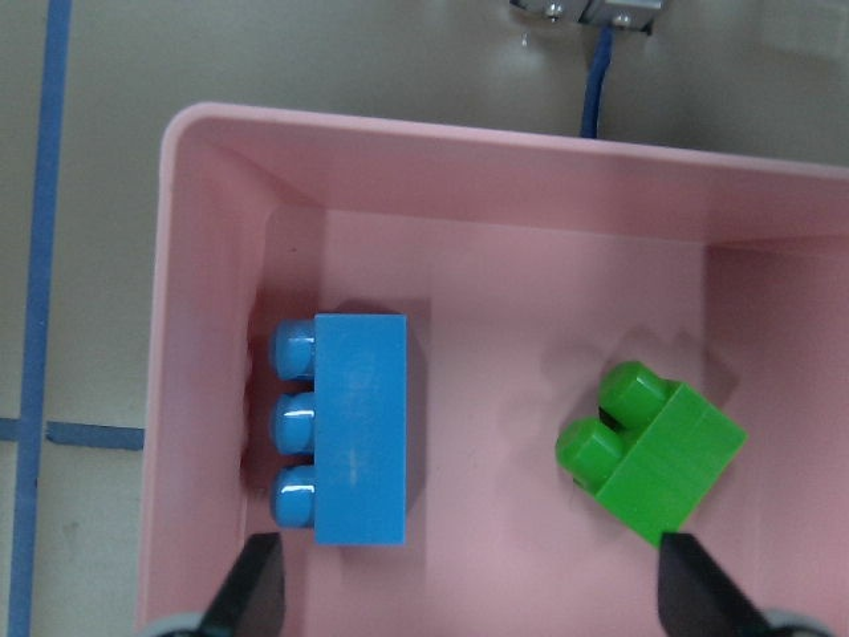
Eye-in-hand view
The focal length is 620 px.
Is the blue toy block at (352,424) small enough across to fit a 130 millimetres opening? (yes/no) Yes.
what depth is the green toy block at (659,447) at 265 millimetres.
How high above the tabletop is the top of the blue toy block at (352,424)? 36 millimetres.
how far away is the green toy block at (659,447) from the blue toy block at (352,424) 133 millimetres.
